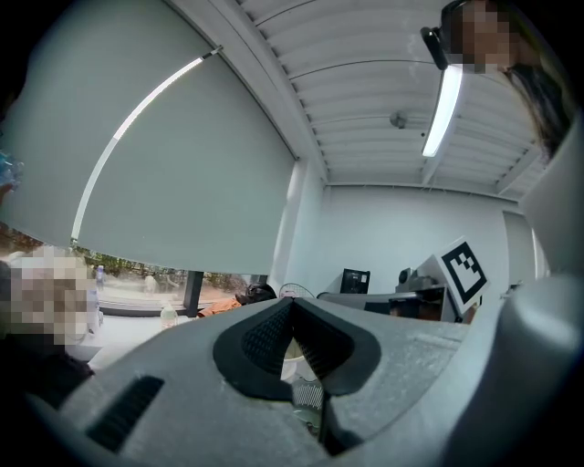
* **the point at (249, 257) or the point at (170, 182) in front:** point at (170, 182)
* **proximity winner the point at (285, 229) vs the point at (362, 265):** point at (285, 229)
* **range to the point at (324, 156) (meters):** 2.39
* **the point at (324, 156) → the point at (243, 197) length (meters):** 1.92
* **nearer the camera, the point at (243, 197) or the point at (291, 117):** point at (243, 197)
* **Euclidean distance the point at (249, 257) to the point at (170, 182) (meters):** 0.97
